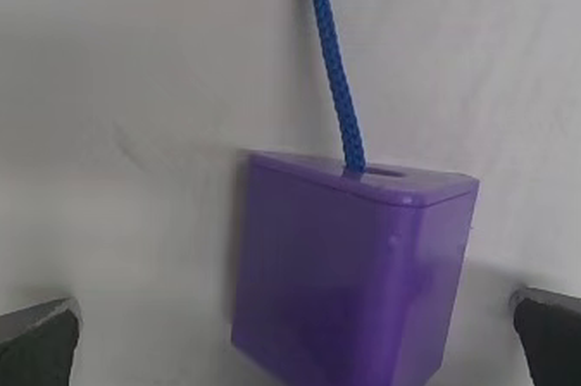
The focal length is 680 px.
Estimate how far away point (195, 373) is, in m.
0.11
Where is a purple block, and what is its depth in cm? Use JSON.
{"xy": [349, 255], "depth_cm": 7.8}
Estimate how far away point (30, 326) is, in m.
0.08
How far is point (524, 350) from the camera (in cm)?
9.7
